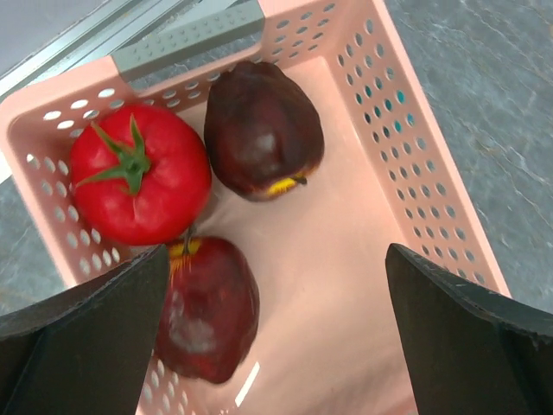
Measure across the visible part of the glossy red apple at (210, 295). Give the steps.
Real size ~ 8.0 cm
Opposite edges: (201, 379), (218, 237)
Size in pixels = sqrt((218 - 201)**2 + (379 - 237)**2) = 143 px
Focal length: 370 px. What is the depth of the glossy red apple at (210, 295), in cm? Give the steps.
Distance = focal length * real size / size in pixels = 370 * 8.0 / 143 = 20.7 cm
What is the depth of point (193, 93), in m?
0.246
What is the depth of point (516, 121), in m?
0.308
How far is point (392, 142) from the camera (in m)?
0.246
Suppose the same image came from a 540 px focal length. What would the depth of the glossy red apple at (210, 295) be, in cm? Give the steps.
Distance = focal length * real size / size in pixels = 540 * 8.0 / 143 = 30.2 cm
